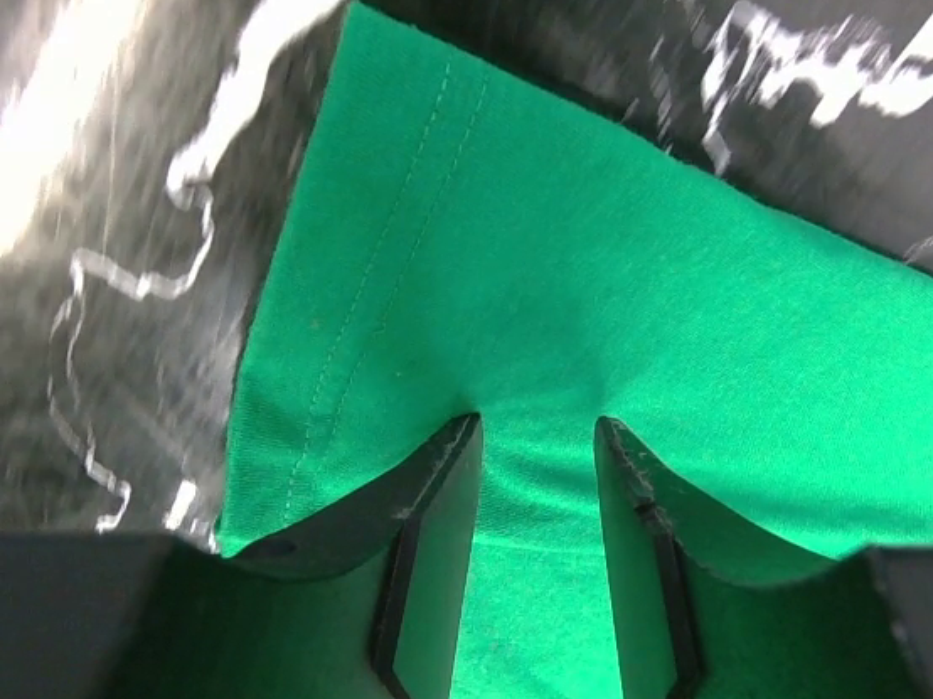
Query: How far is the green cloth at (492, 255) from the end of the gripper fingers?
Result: 1.6 in
